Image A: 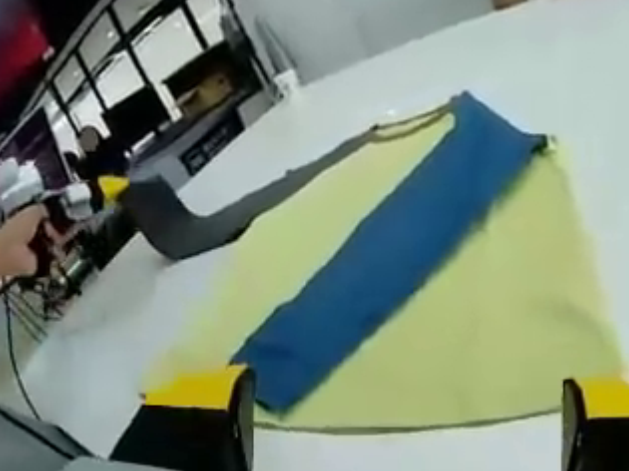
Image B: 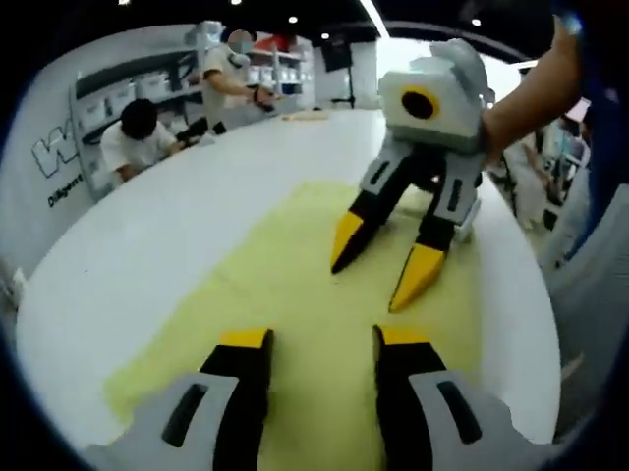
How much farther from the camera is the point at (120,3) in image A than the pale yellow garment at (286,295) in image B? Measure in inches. 143.1
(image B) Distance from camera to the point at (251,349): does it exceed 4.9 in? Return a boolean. false
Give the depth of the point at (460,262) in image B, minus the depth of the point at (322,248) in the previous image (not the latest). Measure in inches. -9.0
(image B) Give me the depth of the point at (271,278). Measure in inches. 6.9
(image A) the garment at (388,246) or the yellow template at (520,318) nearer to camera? yellow template
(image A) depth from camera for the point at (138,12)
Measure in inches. 149.8
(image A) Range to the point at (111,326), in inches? 20.6
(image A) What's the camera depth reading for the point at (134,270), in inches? 26.3
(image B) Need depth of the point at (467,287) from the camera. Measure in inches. 5.5
